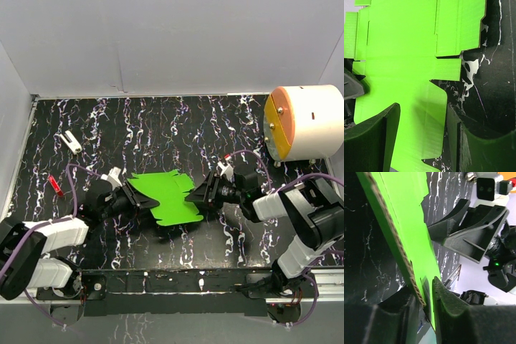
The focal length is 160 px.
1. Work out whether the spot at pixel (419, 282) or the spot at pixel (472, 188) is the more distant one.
The spot at pixel (472, 188)
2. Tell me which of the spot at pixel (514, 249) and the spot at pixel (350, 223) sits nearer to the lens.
The spot at pixel (350, 223)
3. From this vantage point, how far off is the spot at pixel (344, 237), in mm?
About 141 mm
